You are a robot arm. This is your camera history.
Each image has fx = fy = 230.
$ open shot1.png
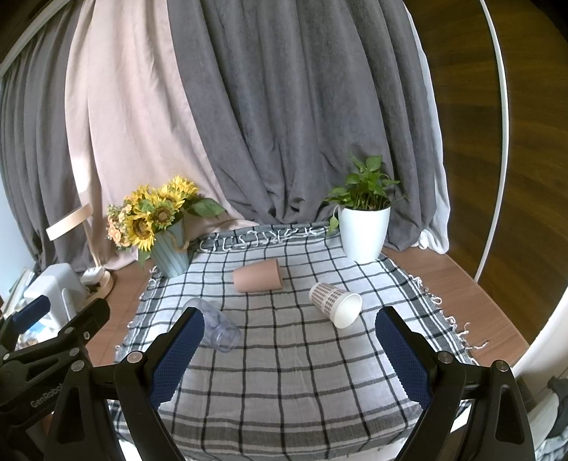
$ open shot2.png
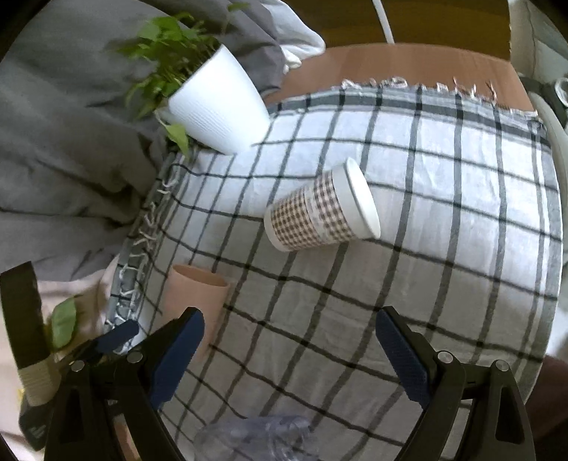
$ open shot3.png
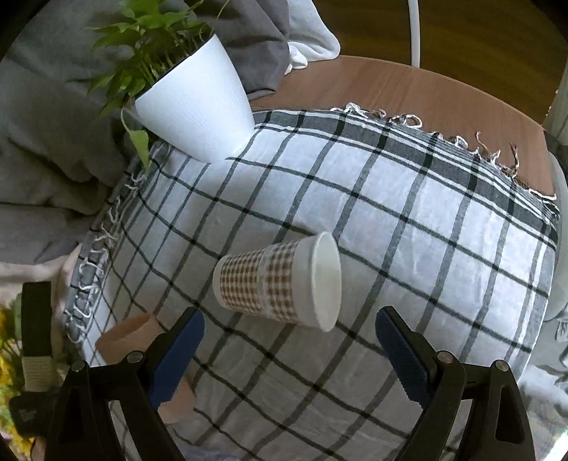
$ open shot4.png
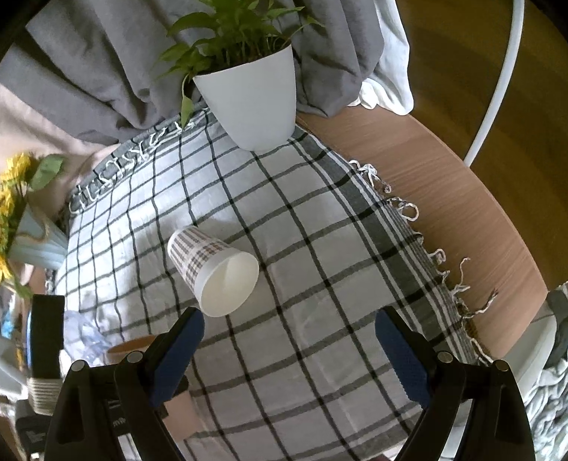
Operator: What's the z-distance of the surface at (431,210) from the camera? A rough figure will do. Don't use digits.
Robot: two hundred fifty-five millimetres
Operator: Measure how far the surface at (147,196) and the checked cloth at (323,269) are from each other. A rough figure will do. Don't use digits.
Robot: three hundred thirty-one millimetres
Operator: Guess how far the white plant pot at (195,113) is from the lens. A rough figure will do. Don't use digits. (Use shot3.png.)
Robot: two hundred nineteen millimetres
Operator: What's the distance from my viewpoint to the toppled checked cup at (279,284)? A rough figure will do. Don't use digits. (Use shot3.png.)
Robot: one hundred forty-eight millimetres
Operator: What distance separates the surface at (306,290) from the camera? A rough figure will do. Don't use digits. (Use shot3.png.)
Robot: one hundred thirty-eight millimetres
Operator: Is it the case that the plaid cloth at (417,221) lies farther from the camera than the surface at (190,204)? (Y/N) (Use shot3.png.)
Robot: N
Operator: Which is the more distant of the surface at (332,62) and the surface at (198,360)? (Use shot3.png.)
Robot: the surface at (332,62)
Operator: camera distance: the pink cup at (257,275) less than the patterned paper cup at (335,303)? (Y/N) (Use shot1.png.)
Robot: N
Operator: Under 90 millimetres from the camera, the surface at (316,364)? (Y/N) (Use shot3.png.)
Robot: N
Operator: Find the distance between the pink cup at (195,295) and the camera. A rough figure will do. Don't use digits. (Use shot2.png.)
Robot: two hundred twenty millimetres
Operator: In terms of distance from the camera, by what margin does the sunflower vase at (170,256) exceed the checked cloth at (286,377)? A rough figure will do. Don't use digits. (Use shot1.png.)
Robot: two hundred seventy-three millimetres
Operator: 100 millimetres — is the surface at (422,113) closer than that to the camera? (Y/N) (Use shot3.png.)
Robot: N
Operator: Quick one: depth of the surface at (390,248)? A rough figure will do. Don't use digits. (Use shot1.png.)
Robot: six hundred forty-five millimetres
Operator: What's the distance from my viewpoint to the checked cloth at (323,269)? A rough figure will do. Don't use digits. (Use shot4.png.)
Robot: two hundred forty-two millimetres
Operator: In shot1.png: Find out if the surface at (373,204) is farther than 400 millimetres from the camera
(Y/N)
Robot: Y
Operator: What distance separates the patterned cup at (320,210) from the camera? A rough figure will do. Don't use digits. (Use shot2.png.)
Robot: one hundred eighty millimetres
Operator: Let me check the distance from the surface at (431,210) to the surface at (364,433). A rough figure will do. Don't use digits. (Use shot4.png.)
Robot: two hundred seventy-eight millimetres
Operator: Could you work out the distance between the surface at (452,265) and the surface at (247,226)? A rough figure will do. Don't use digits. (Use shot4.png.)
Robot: two hundred fifty-nine millimetres
